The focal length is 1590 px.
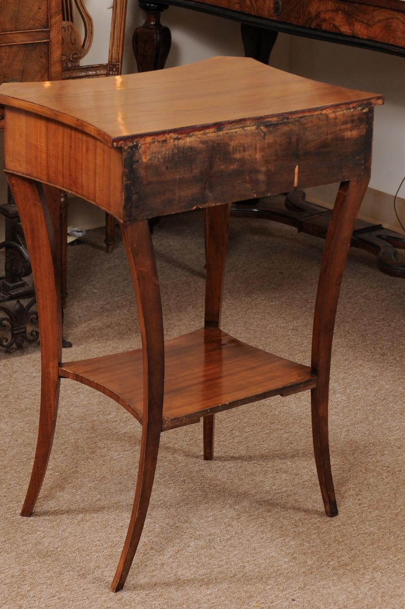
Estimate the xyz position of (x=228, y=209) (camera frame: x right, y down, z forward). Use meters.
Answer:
(0.05, -0.18, 3.06)

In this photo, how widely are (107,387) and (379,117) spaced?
3.38 metres

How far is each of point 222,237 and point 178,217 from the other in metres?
3.03

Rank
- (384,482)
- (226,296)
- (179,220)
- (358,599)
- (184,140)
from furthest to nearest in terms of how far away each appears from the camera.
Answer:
(179,220) > (226,296) > (384,482) > (358,599) > (184,140)

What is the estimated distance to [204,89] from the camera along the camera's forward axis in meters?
2.64

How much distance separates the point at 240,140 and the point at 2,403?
1601mm

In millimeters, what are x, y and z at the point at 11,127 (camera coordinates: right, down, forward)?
(-314, -292, 2610)

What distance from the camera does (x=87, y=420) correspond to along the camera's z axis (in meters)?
3.67

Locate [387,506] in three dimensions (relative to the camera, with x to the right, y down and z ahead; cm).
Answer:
(36, 40, 315)

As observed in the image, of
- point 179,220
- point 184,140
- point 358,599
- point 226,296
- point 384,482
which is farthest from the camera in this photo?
point 179,220

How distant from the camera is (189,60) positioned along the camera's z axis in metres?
6.14

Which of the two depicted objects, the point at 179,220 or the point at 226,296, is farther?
the point at 179,220

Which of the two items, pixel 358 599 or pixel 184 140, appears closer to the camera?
pixel 184 140

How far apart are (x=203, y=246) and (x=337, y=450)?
2.22 metres

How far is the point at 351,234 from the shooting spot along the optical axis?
2.73 m

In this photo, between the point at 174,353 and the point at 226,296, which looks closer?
the point at 174,353

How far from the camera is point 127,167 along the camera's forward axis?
2.21 metres

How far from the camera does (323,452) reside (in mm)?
2944

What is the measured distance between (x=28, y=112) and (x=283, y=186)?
0.42 metres

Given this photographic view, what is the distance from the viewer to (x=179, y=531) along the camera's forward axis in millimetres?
2987

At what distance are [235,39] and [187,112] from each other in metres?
3.92

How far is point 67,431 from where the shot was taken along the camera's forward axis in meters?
3.59

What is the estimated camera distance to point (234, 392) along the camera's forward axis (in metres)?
2.72
